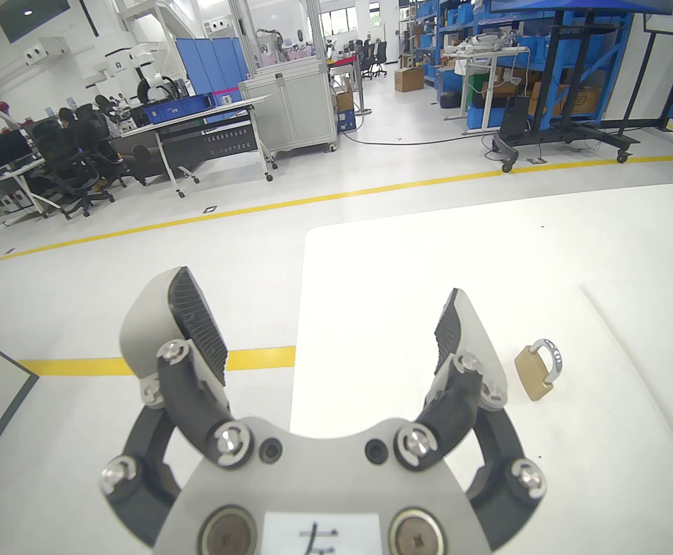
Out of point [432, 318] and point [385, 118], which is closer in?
Point [432, 318]
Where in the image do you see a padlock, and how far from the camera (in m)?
[536, 370], 0.23 m
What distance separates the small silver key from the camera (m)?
No small silver key in view
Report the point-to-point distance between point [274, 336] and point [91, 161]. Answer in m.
4.15 m
